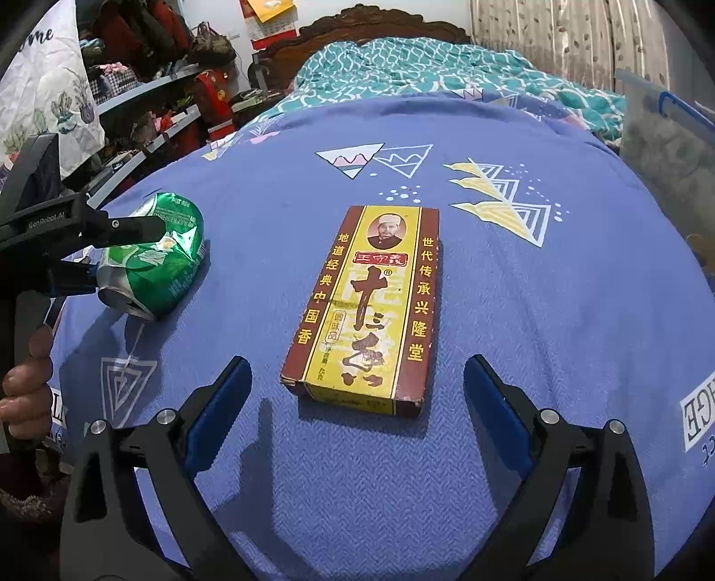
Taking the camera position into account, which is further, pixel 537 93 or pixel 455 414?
pixel 537 93

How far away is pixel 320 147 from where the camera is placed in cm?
34.6

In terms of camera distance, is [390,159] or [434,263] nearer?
[434,263]

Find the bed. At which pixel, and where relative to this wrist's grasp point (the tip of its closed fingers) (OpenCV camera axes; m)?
(513, 313), offset (0.084, -0.022, 0.004)

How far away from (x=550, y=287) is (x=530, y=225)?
6.2cm

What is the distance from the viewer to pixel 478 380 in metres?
0.092

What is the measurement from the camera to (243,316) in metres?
0.161

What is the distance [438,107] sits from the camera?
0.406 metres

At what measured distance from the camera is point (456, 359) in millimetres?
124

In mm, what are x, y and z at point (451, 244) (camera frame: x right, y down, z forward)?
(62, -28, 175)

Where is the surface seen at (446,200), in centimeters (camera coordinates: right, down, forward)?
(7.3, -7.0, 21.0)

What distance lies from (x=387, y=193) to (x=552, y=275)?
0.150 meters

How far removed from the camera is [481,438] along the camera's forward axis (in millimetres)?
97

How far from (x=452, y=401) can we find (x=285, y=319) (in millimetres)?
101

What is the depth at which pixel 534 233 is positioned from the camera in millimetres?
170

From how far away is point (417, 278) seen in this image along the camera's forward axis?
128 mm

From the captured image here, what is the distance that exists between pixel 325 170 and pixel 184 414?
27.5cm
